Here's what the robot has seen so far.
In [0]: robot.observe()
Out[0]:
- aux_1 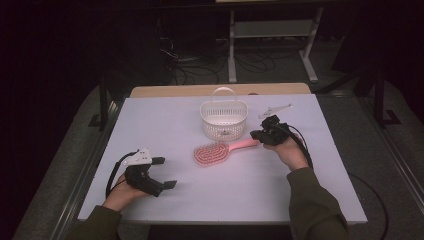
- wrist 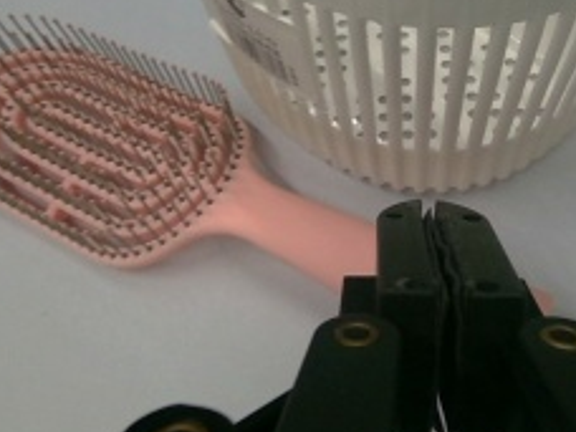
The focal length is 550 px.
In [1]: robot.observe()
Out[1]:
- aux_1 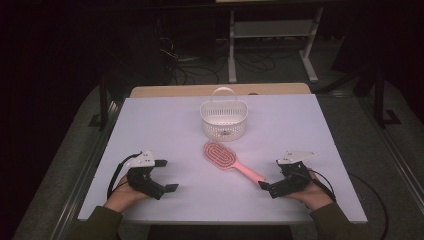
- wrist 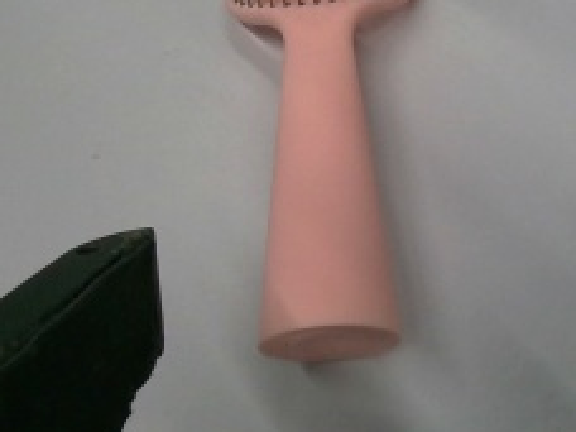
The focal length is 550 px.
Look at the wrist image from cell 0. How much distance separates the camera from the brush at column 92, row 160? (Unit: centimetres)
20.7
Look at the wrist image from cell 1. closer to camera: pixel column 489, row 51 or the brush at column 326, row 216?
brush at column 326, row 216
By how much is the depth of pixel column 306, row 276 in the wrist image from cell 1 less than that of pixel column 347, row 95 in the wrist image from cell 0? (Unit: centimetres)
3.7
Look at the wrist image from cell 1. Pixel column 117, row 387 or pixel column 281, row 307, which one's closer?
pixel column 117, row 387
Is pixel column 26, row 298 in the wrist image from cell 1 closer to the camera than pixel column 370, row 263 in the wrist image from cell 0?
yes
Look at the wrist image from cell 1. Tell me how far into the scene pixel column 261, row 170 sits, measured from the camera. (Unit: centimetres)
16.5
